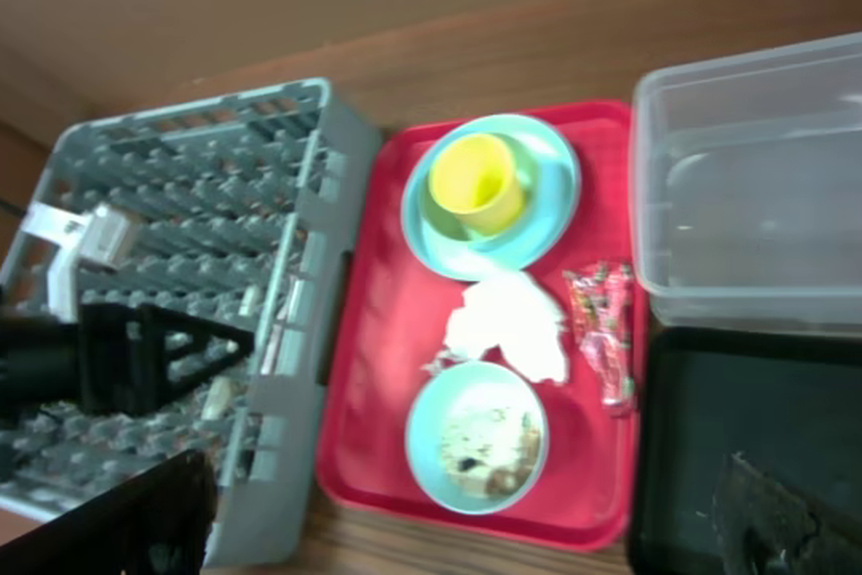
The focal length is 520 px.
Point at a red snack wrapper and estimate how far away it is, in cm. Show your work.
Pixel: (601, 286)
Endpoints: (576, 339), (630, 338)
Size in pixels = √((630 − 576)² + (339 − 338)²) = 54 px
Real size ≈ 4.5 cm
Depth = focal length × real size ÷ size in pixels = 520 × 4.5 ÷ 54 = 43.3 cm
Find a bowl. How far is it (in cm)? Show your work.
Pixel: (479, 384)
Endpoints: (477, 361), (477, 513)
Size in pixels = 513 − 361 = 152 px
Real size ≈ 12.4 cm
Depth = focal length × real size ÷ size in pixels = 520 × 12.4 ÷ 152 = 42.4 cm
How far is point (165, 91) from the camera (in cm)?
87.4
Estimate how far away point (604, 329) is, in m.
0.44
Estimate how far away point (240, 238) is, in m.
0.63
